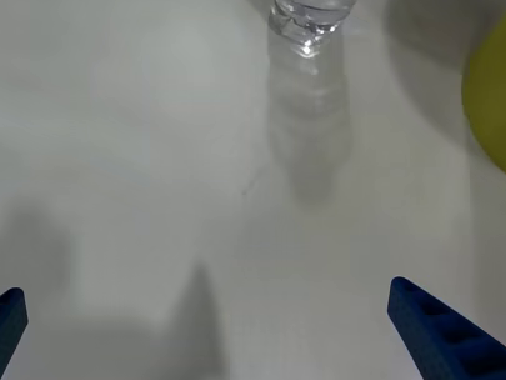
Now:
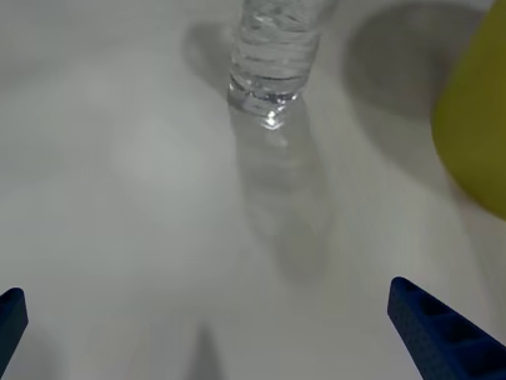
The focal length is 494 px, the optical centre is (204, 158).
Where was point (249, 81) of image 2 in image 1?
[291, 8]
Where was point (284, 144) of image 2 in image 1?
[315, 73]
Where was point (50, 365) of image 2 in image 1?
[76, 238]
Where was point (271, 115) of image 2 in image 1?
[308, 44]
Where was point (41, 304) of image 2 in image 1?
[73, 186]
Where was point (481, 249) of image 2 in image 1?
[483, 200]
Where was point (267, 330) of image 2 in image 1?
[270, 239]
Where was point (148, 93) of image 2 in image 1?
[192, 5]
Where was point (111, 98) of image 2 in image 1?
[157, 5]
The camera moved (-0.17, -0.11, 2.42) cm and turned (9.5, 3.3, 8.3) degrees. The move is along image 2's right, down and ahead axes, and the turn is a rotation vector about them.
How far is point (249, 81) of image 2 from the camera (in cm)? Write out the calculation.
Match in image 1: (291, 8)
Lens distortion: small
Without the rotation = (291, 8) rotated by (-9.5, -3.3, -8.3) degrees = (244, 86)
Parallax in x = 244 - 249 = -5 px, too small to triangulate
Depth by eye: about 36.2 cm
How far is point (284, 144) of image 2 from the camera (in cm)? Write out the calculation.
Match in image 1: (315, 73)
Lens distortion: small
Without the rotation = (315, 73) rotated by (-9.5, -3.3, -8.3) degrees = (277, 143)
Parallax in x = 277 - 284 = -7 px, too small to triangulate
Depth by eye: about 37.7 cm
